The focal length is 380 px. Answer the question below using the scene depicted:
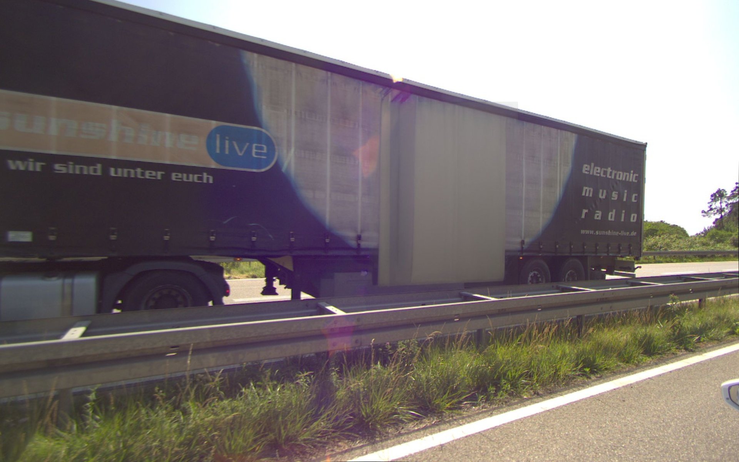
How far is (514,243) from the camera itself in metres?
7.86

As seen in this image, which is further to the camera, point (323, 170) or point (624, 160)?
point (624, 160)

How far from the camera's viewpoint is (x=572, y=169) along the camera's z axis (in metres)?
8.78

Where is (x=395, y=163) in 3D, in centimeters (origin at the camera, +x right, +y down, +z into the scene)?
(39, -113, 637)

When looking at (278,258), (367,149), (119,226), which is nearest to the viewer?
(119,226)

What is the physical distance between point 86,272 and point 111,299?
1.59 ft

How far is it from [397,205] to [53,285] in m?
4.66

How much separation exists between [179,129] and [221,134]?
0.50 metres

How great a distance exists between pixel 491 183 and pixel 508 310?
11.9 ft

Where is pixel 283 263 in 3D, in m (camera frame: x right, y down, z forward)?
(-1.29, 0.41, 5.47)

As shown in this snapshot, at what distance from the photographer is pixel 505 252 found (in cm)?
772

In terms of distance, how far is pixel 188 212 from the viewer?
15.9 ft

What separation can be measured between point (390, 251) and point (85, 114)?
445 cm

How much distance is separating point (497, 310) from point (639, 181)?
861 centimetres

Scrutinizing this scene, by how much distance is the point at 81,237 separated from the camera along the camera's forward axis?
4.95m

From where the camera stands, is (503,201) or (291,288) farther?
(503,201)

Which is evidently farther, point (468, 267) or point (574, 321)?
point (468, 267)

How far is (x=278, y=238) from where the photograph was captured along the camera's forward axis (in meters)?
5.42

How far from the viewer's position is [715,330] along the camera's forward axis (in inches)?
235

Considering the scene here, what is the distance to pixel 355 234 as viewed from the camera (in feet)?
19.6

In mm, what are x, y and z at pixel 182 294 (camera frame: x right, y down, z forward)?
(-2427, 748, 4838)

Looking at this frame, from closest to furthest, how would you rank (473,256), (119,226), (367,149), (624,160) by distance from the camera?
(119,226)
(367,149)
(473,256)
(624,160)

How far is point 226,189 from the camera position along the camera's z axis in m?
5.04
